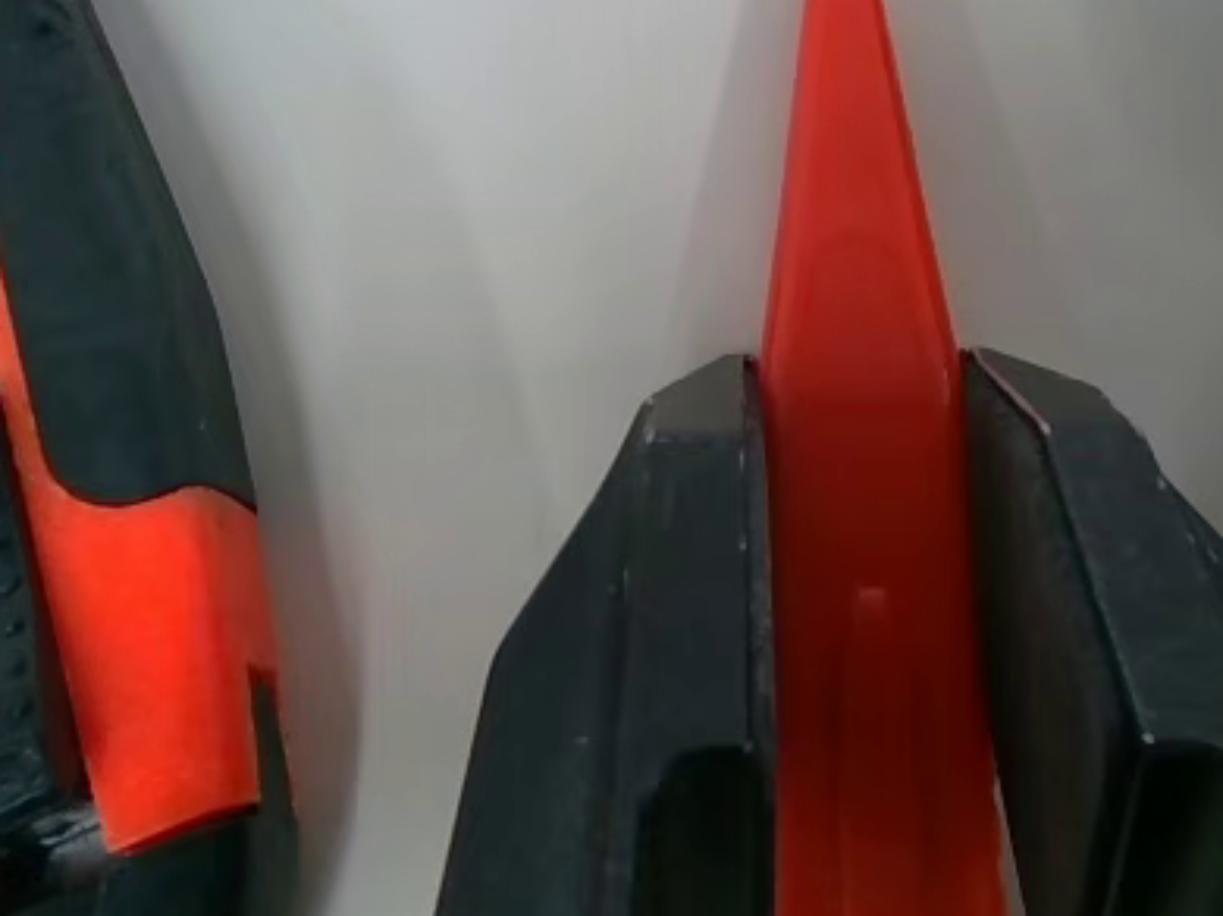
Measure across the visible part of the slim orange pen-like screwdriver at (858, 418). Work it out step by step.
Actual span: about 1.4 cm
Endpoints: (767, 421), (965, 416)
Apparent span = sqrt((965 - 767)^2 + (421 - 416)^2) = 198 px
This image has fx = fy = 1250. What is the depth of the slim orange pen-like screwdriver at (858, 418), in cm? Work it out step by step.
Distance from the camera = focal length * actual span / apparent span = 1250 * 1.4 / 198 = 8.8 cm
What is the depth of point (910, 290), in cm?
9.2
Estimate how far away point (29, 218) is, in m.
0.094
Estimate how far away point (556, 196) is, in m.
0.106
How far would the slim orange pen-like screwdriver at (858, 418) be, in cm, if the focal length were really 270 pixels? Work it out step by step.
Distance from the camera = focal length * actual span / apparent span = 270 * 1.4 / 198 = 1.9 cm
